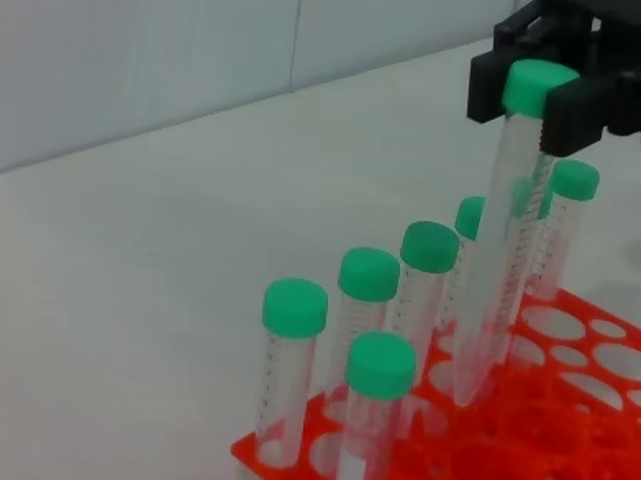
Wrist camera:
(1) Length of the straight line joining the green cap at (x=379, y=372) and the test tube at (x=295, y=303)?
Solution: I'd say 1.5 inches.
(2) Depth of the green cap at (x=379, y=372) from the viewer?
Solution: Estimated at 11.7 inches.
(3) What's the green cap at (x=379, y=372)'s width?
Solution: Close to 0.8 inches.
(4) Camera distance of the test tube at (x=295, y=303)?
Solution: 12.6 inches from the camera.
